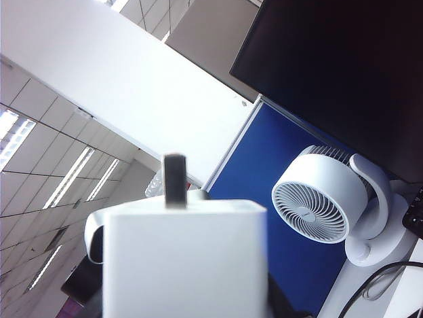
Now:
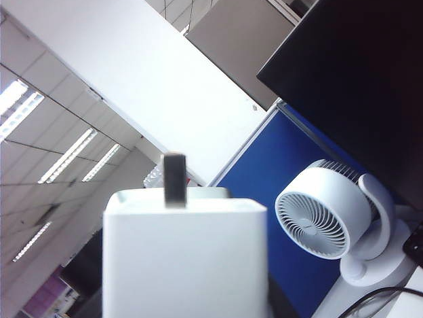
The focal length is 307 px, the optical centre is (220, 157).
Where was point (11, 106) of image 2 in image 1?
[4, 136]
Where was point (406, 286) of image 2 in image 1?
[410, 259]
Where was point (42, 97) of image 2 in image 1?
[34, 123]
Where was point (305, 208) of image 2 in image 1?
[301, 197]
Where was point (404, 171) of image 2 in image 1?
[388, 146]
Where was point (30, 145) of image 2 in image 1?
[28, 172]
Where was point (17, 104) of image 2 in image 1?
[10, 134]
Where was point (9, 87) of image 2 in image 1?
[0, 118]
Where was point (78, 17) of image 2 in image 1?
[57, 39]
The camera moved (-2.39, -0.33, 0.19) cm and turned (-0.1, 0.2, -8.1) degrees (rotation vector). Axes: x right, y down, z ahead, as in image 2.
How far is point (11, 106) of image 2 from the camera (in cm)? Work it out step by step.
Same point in image 1: (4, 136)
Lens distortion: small
Corrected for the turn = (4, 136) rotated by (0.1, -0.2, 8.1) degrees = (8, 105)
Disparity in x = 8 - 11 = -3 px, too small to triangulate
Depth by eye ≈ 197.7 cm
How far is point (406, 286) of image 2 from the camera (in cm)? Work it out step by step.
Same point in image 1: (410, 259)
Lens distortion: small
Corrected for the turn = (410, 259) rotated by (0.1, -0.2, 8.1) degrees = (392, 284)
Disparity in x = 392 - 406 = -14 px
Pixels from centre = 392 - 220 = 172 px
Depth = (focal length · move right - pixels from centre · move ahead) / disparity = (307 · (-2.39) - 172 · 0.19) / (-14) = (-733.73 - 32.68) / (-14) = -766.41 / (-14) = 54.7 cm
